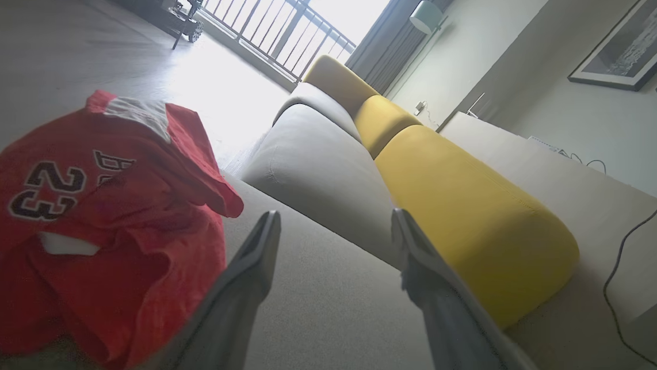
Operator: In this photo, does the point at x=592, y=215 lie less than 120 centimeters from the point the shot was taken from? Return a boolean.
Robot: true
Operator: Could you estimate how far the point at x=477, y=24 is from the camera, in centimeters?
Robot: 236.5 centimeters
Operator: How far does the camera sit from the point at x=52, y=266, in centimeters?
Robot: 17.0 centimeters
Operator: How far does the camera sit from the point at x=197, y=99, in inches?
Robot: 65.8 inches
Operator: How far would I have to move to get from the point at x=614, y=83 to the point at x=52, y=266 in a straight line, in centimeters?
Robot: 194.6 centimeters
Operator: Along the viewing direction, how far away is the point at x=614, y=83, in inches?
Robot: 49.3 inches
